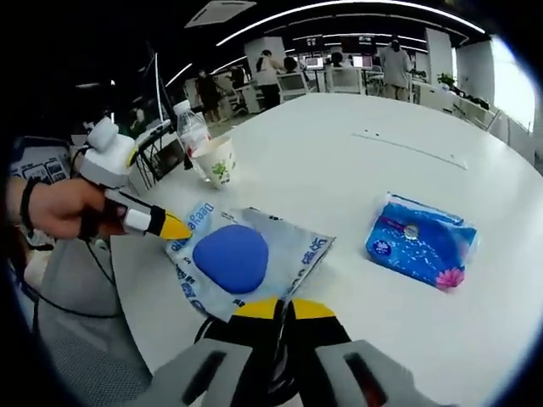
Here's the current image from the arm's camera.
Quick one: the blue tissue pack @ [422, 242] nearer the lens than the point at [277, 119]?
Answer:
yes
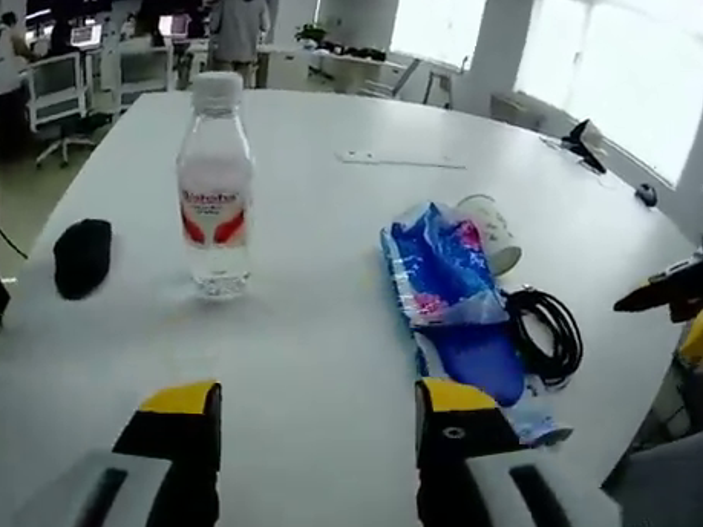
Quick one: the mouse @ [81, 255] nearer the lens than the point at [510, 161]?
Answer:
yes
